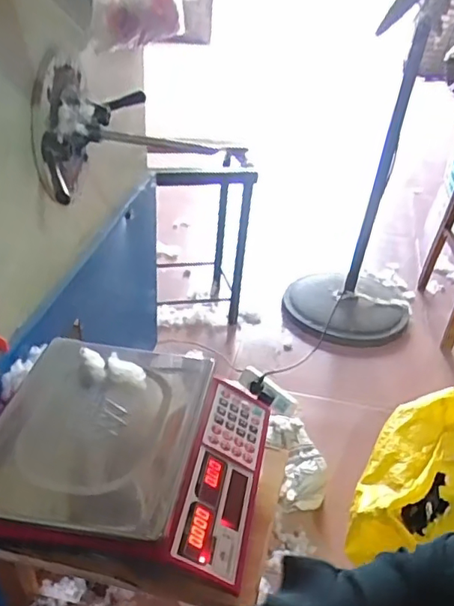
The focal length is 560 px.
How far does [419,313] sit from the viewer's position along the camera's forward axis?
1.958 metres

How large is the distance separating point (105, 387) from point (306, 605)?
49.0 centimetres

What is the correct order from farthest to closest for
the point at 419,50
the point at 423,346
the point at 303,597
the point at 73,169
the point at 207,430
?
the point at 423,346
the point at 419,50
the point at 73,169
the point at 207,430
the point at 303,597

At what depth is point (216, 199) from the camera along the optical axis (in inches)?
87.76

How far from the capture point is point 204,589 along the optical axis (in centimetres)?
55.9

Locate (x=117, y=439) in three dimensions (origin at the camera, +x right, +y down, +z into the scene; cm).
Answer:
(-14.2, 18.5, 72.5)

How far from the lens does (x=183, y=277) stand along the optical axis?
2000 millimetres

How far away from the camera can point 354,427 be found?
57.50 inches

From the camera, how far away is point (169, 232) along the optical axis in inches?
91.22

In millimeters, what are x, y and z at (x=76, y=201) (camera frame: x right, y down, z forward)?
(-227, -141, 919)

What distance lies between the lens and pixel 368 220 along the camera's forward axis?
208.1cm

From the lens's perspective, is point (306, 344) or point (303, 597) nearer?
point (303, 597)

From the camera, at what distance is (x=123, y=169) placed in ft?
4.380

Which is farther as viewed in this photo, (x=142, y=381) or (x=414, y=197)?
(x=414, y=197)

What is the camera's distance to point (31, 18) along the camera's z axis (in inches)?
28.11

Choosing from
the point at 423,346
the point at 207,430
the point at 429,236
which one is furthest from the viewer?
the point at 429,236

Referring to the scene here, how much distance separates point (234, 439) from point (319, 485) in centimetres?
58.9

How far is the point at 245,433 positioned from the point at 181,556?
0.704 feet

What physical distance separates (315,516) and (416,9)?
1.165 m

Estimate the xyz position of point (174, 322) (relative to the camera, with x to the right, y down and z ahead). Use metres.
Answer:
(-0.160, 0.081, 1.793)

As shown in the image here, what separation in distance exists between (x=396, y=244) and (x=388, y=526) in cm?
159.1

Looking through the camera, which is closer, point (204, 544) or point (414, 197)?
point (204, 544)

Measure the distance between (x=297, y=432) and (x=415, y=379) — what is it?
23.13 inches
